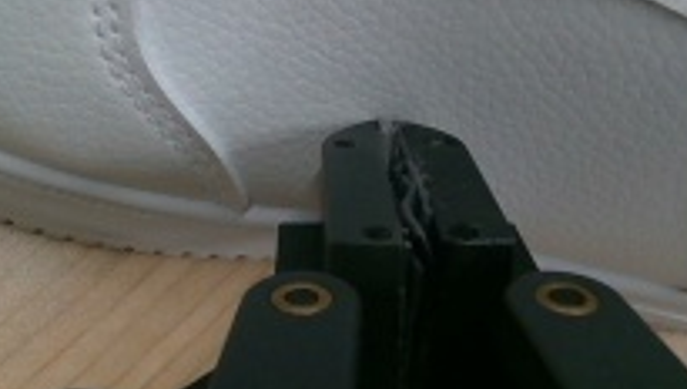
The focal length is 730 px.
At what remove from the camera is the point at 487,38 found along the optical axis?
101mm

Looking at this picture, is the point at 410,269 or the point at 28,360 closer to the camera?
the point at 410,269

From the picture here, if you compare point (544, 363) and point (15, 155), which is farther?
point (15, 155)

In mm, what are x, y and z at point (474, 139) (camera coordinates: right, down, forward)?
(20, -9, 114)

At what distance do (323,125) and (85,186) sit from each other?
0.043 meters

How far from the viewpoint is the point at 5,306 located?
125 mm

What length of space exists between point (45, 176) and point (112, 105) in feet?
0.057

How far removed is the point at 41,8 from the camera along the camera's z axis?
0.353 ft

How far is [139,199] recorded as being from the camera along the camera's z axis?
12.4cm

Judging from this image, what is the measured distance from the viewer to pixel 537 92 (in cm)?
10.7

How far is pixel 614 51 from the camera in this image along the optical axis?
0.110 metres

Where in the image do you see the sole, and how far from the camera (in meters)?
(1, 189), 0.120 meters

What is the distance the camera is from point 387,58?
10.3 cm

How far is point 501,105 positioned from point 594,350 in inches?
1.98

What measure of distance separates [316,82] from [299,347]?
0.160 ft

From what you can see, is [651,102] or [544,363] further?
[651,102]

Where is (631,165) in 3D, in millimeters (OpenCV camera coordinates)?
(47, -5, 121)

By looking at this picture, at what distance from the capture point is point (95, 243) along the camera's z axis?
131 mm
